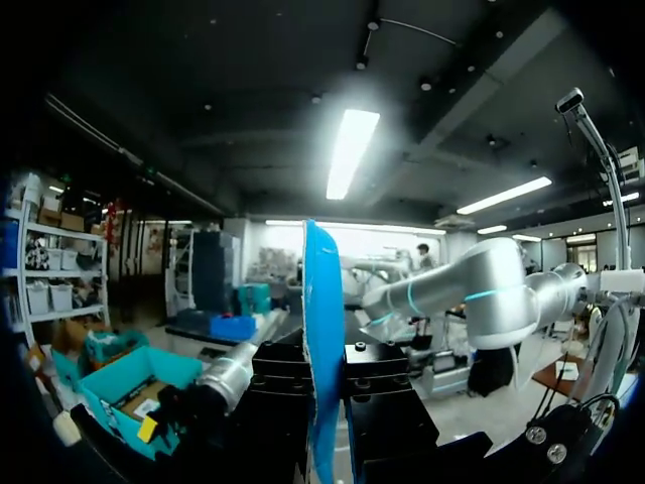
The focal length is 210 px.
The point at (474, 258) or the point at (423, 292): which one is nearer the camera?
The point at (474, 258) is closer.
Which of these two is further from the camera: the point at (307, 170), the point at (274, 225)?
I think the point at (274, 225).
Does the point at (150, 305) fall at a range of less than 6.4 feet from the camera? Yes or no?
No
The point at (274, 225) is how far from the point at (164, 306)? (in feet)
approx 10.4 feet
